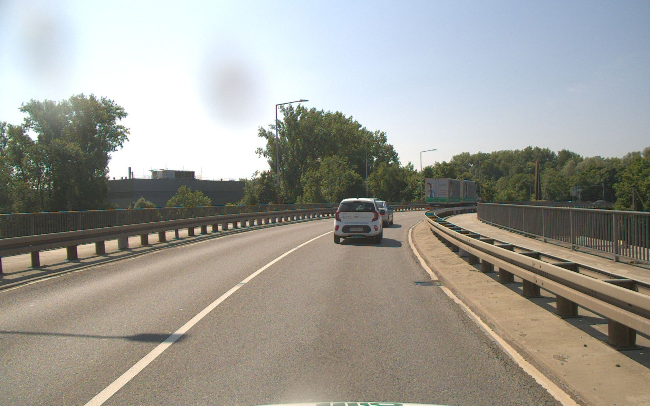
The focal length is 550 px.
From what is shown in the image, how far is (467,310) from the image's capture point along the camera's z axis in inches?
294

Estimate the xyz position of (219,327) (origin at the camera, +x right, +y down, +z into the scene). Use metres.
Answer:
(-1.33, 1.45, 6.52)

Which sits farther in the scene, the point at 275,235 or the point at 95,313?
the point at 275,235

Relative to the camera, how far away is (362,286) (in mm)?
9576

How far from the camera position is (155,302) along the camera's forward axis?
26.5 ft

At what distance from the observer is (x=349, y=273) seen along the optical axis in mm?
11354

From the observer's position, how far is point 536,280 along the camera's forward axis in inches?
268

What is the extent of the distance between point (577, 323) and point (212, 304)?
4.75 meters

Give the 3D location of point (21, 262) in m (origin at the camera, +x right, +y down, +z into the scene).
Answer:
(-6.17, 1.19, 10.90)

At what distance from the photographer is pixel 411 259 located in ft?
45.4

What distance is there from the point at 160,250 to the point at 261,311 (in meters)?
9.09

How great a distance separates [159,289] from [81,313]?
196 cm

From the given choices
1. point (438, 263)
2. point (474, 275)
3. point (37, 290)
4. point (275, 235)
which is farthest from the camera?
point (275, 235)

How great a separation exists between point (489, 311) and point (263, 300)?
10.7 ft

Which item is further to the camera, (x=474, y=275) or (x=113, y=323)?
(x=474, y=275)

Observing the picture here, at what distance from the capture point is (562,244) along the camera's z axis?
1455 centimetres

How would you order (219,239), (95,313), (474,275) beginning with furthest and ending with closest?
(219,239) → (474,275) → (95,313)

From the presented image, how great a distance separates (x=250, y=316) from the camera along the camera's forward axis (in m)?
7.06

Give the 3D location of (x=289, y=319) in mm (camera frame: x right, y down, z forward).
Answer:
(-526, 1461, 6997)

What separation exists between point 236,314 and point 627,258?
8410 mm

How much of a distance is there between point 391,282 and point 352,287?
114 centimetres

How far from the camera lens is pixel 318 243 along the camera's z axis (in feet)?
60.4

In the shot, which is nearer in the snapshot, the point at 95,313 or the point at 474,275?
the point at 95,313
